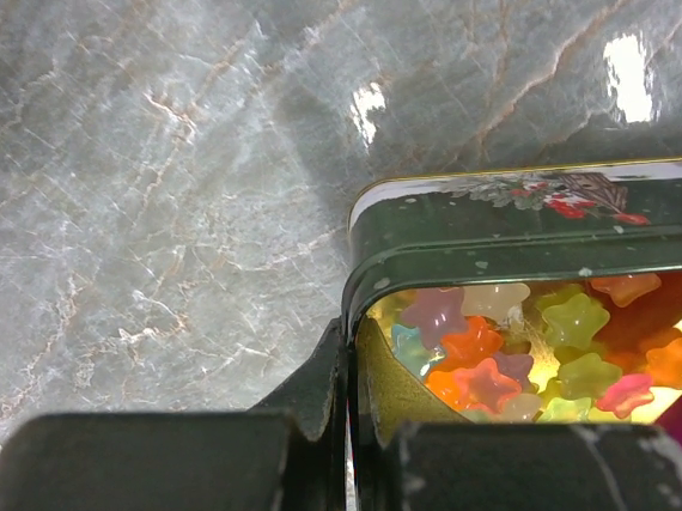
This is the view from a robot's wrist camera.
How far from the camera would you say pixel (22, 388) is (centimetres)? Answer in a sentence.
In camera coordinates, pixel (22, 388) has a depth of 25.5cm.

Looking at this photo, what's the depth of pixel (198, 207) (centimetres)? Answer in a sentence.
Pixel (198, 207) sits 19.1cm from the camera.

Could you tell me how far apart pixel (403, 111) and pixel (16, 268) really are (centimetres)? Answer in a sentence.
Measured in 3D, the distance from pixel (403, 111) to pixel (16, 268) is 19.0cm.

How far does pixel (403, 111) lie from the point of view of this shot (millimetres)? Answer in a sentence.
Pixel (403, 111) appears at a camera distance of 161mm.

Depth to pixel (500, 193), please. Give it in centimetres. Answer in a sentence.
The distance between the lens and pixel (500, 193) is 13.5cm.

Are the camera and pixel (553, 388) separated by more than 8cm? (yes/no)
yes

